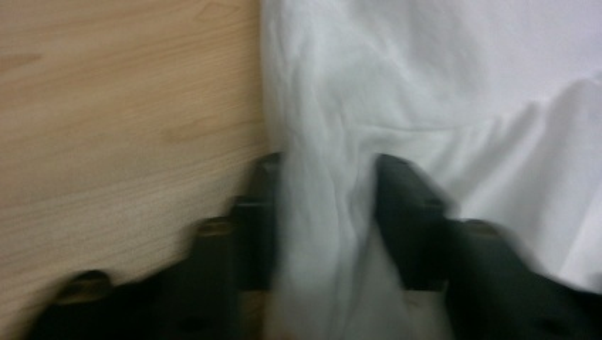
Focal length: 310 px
- Could you estimate how far the garment @ (327, 213) is from the camera? Write numbers in words.
- Nine centimetres
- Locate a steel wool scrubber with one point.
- No steel wool scrubber in this image
